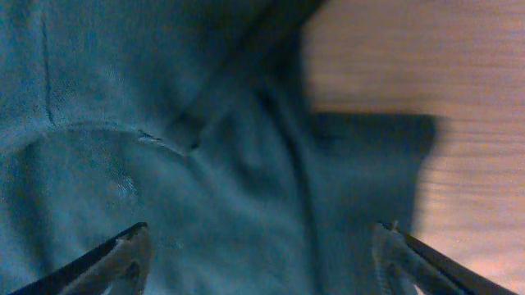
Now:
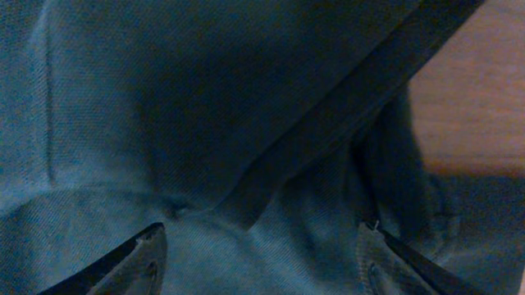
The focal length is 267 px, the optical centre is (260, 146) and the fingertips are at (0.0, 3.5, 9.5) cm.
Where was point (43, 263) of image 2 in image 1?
[50, 190]
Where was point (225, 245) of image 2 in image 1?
[183, 174]
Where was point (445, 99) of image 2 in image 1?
[336, 57]
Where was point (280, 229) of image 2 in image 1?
[221, 158]
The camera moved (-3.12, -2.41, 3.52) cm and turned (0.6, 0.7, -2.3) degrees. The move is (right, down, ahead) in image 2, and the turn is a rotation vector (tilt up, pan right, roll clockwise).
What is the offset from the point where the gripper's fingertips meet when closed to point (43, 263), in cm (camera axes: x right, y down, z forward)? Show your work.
In image 1: (50, 190)
Lens distortion: small
Without the rotation = (50, 190) rotated by (-0.6, -0.7, 2.3) degrees = (43, 185)
Disparity in y = 185 - 263 = -78 px
Pixels from centre = 185 - 146 = 39 px
Depth = (focal length * move down - pixels from centre * move ahead) / disparity = (267 * (-2.41) - 39 * 3.52) / (-78) = (-643.47 - 137.28) / (-78) = -780.75 / (-78) = 10.0 cm
Right of the camera = (x - centre x) * depth / focal length = (43 - 260) * 10.0 / 267 = -8.1 cm
Down from the camera = (y - centre y) * depth / focal length = (263 - 146) * 10.0 / 267 = 4.4 cm
Offset = (right, down, depth) - fingertips = (-8.1, 4.4, 10.0) - (0.0, 3.5, 9.5) = (-8.1, 0.9, 0.5) cm
If I closed now, would that point be between the fingertips? no
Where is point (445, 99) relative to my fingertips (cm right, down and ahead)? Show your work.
In image 1: (336, 57)
Lens distortion: small
Without the rotation = (336, 57) rotated by (-0.6, -0.7, 2.3) degrees = (336, 63)
Disparity in x = 336 - 445 = -109 px
Pixels from centre = 336 - 260 = 76 px
Depth = (focal length * move right - pixels from centre * move ahead) / disparity = (267 * (-3.12) - 76 * 3.52) / (-109) = (-833.04 - 267.52) / (-109) = -1100.56 / (-109) = 10.1 cm
Right of the camera = (x - centre x) * depth / focal length = (445 - 260) * 10.1 / 267 = 7.0 cm
Down from the camera = (y - centre y) * depth / focal length = (99 - 146) * 10.1 / 267 = -1.8 cm
Offset = (right, down, depth) - fingertips = (7.0, -1.8, 10.1) - (0.0, 3.5, 9.5) = (7.0, -5.3, 0.6) cm
If I closed now, would that point be between the fingertips? no
